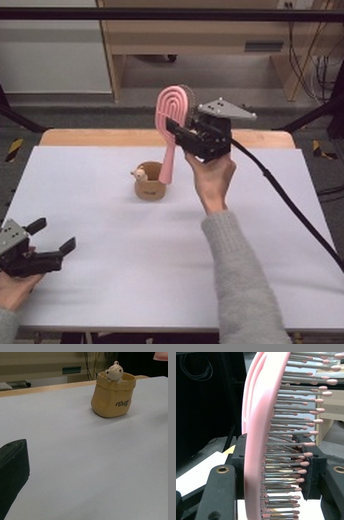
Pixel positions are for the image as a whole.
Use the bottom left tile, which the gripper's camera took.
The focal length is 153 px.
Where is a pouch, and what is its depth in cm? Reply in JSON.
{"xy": [113, 395], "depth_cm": 28.9}
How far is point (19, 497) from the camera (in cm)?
16.3
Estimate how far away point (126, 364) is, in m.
1.46
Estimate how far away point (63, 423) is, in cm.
29.2
